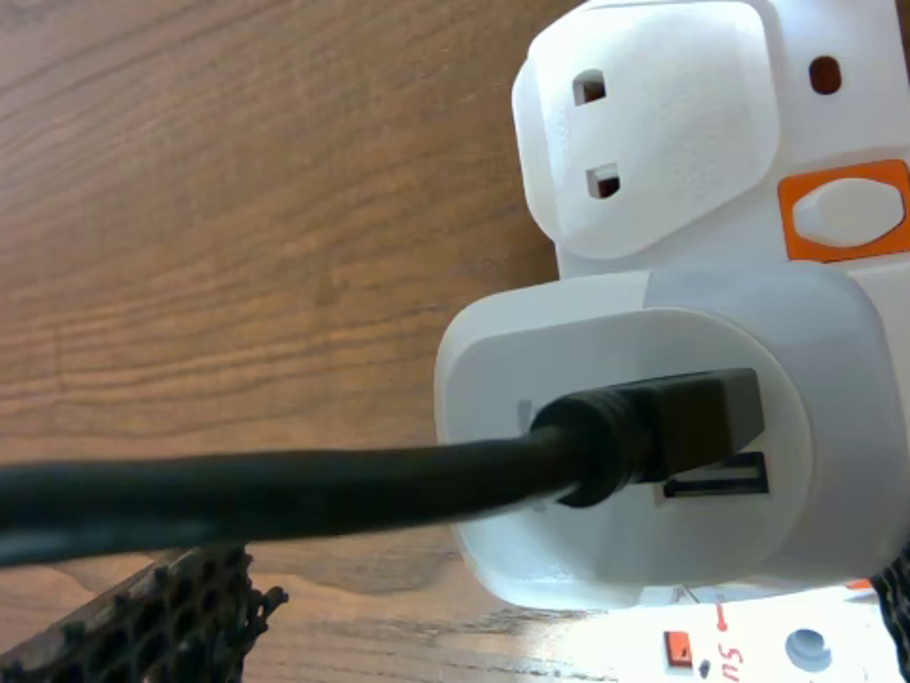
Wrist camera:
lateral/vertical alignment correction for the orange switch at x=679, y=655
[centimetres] Right by 2.8 cm, down by 3.2 cm
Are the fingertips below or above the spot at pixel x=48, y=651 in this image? Above
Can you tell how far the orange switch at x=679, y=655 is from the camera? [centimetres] About 11.6 cm
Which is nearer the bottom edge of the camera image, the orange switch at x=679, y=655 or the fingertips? The orange switch at x=679, y=655
